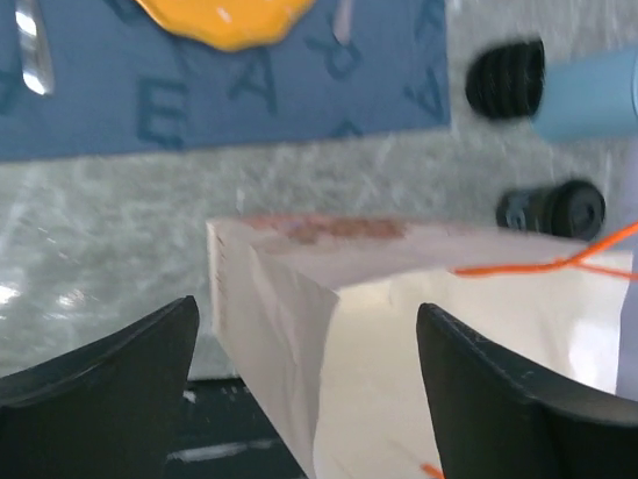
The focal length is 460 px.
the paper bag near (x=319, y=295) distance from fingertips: 58 mm
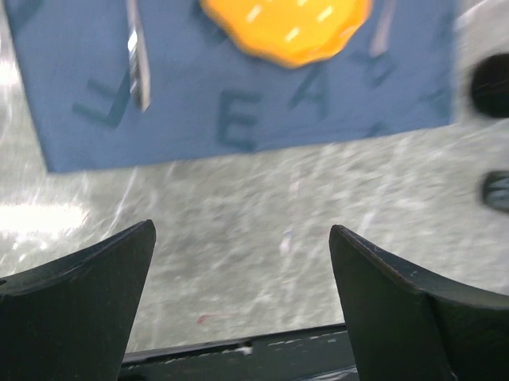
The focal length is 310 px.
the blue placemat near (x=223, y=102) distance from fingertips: 190 mm
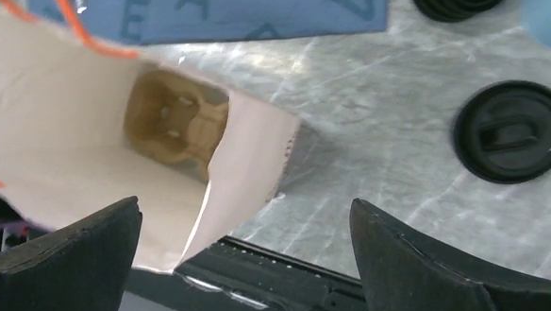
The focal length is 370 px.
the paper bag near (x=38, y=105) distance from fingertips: 279 mm
